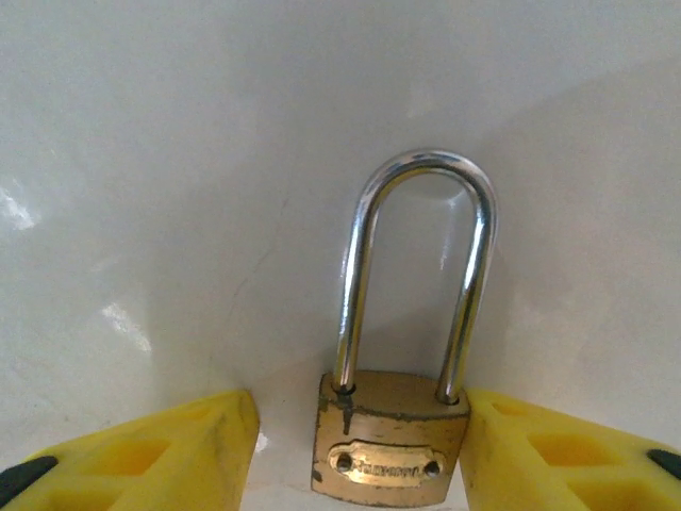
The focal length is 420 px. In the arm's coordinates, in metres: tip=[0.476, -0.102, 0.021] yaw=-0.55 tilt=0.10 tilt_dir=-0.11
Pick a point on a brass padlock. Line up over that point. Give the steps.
Brass padlock: at (391, 428)
Where the gripper would land: (348, 410)
Gap right in the picture ≈ 0.007 m
Gap up in the picture ≈ 0.009 m (as if seen from straight overhead; perspective puts the point's pixel below the landing spot)
Picture right, in the arm's axes = (cos(yaw), sin(yaw)) = (cos(-0.55), sin(-0.55)) = (0.853, -0.523)
Picture up, in the arm's axes = (-sin(yaw), cos(yaw)) = (0.523, 0.853)
Move = gap right · picture right + gap up · picture up = 0.007 · (0.853, -0.523) + 0.009 · (0.523, 0.853) = (0.011, 0.004) m
Goal = tip + move = (0.476, -0.102) + (0.011, 0.004) = (0.487, -0.098) m
Length of the move = √(0.011² + 0.004²) = 0.012 m
Lined up to begin with (within 0.02 m)? 0.012 < 0.02, so yes
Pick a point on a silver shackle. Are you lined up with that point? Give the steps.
Silver shackle: at (417, 162)
Where the gripper would land: (348, 410)
Gap right in the picture ≈ 0.012 m
Gap up in the picture ≈ 0.055 m
Picture right, in the arm's axes = (cos(yaw), sin(yaw)) = (cos(-0.55), sin(-0.55)) = (0.853, -0.523)
Picture up, in the arm's axes = (-sin(yaw), cos(yaw)) = (0.523, 0.853)
Move = gap right · picture right + gap up · picture up = 0.012 · (0.853, -0.523) + 0.055 · (0.523, 0.853) = (0.039, 0.041) m
Goal = tip + move = (0.476, -0.102) + (0.039, 0.041) = (0.515, -0.061) m
Length of the move = √(0.039² + 0.041²) = 0.057 m
Lined up (within 0.02 m)? 0.057 ≥ 0.02, so no
